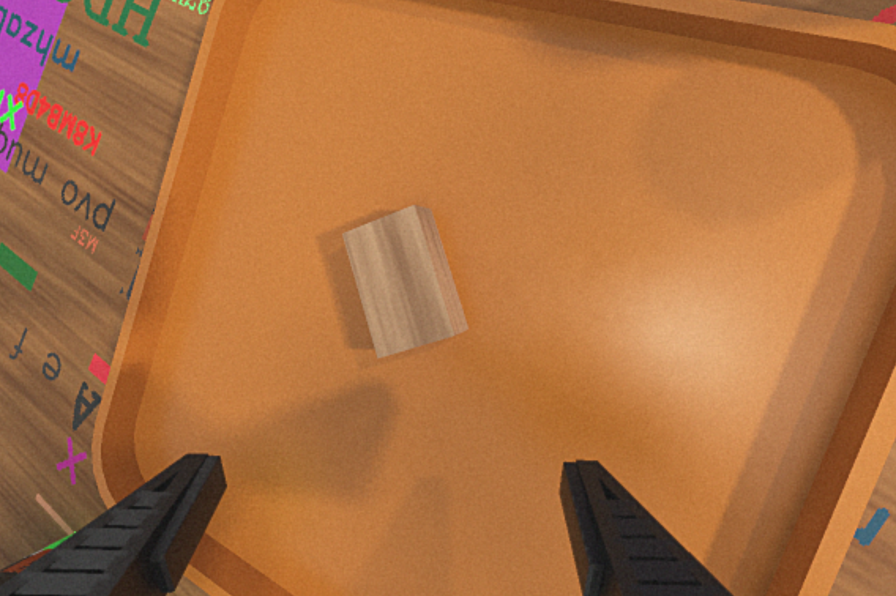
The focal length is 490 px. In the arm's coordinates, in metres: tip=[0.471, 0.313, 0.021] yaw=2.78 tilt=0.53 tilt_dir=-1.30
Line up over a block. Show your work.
Block: at (404, 281)
Going straight down, the gripper lands at: (479, 390)
Error right in the picture: about -0.019 m
Error up in the picture: about 0.032 m
Picture right, in the arm's axes = (cos(yaw), sin(yaw)) = (cos(2.78), sin(2.78)) = (-0.935, 0.354)
Picture up, in the arm's axes = (-sin(yaw), cos(yaw)) = (-0.354, -0.935)
Move = error right * picture right + error up * picture up = -0.019 * (-0.935, 0.354) + 0.032 * (-0.354, -0.935) = (0.006, -0.037) m
New position = tip + move = (0.471, 0.313) + (0.006, -0.037) = (0.477, 0.276) m
Length of the move = sqrt(0.006^2 + (-0.037)^2) = 0.037 m
Lined up before the move (within 0.02 m)? 0.037 >= 0.02, so no
